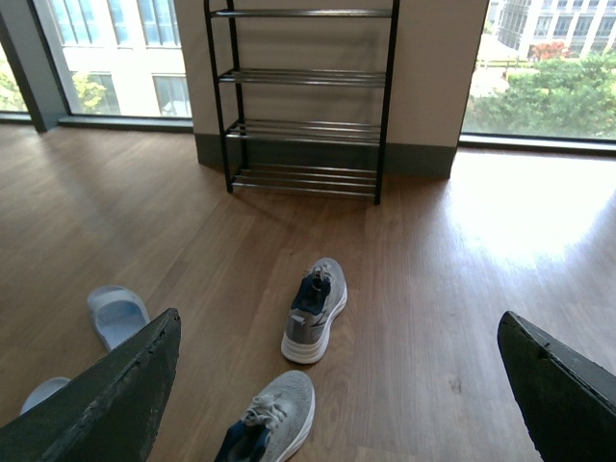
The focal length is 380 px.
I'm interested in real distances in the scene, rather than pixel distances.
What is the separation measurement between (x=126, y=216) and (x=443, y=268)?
2.954ft

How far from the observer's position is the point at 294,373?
610 mm

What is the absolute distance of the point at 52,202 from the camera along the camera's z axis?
1.203 meters

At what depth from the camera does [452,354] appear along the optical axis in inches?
28.28

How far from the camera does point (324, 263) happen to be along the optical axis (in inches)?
31.70

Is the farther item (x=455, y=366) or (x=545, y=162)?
(x=545, y=162)

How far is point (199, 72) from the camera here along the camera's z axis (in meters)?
1.294

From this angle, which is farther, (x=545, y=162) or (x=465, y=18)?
(x=545, y=162)

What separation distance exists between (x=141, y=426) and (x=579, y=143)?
1952 mm

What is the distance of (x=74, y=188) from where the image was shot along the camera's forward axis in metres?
1.287

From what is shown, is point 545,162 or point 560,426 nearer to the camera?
point 560,426

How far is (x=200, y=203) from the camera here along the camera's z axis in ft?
3.938

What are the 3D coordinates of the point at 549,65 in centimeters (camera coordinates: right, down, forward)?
(96.6, -68.1, 152.2)

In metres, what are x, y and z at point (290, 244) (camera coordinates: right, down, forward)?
(-0.047, 0.025, 1.013)

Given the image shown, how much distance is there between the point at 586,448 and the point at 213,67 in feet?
4.185

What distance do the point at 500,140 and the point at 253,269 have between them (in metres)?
1.274

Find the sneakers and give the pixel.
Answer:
(313, 312)

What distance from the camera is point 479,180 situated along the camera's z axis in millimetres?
1368
